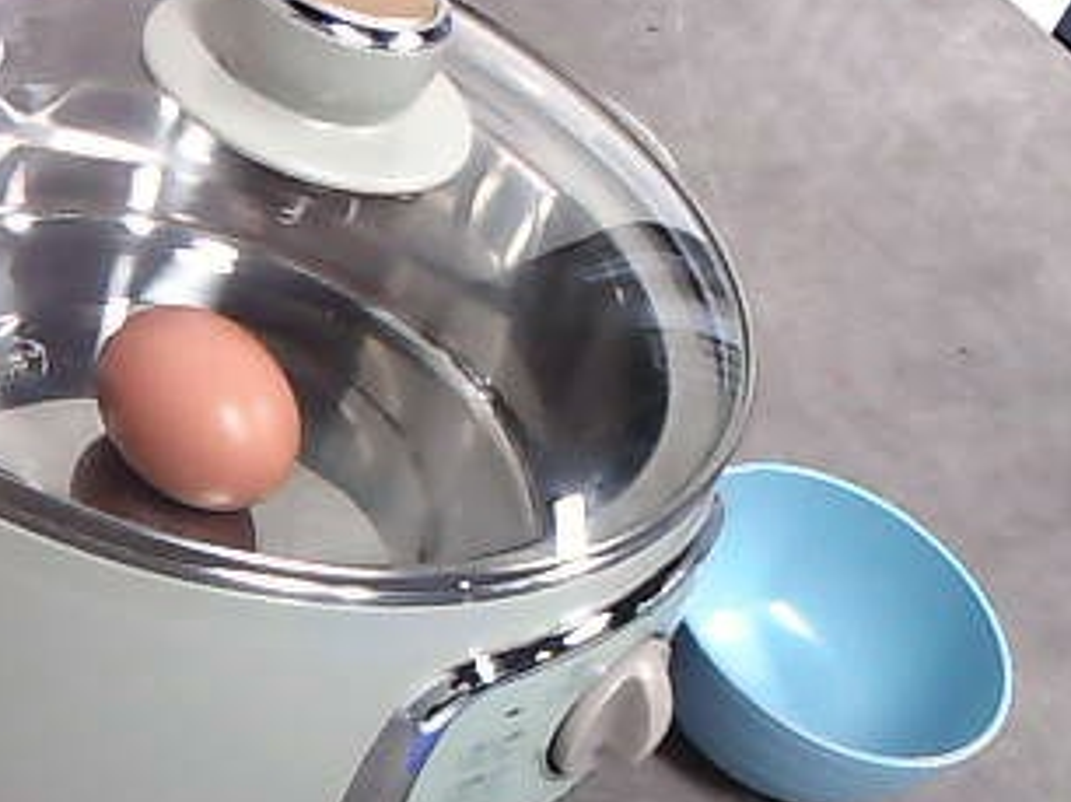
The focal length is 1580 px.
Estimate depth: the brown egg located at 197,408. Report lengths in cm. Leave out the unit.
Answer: 38.2
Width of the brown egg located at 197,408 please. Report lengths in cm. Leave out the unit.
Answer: 5.3
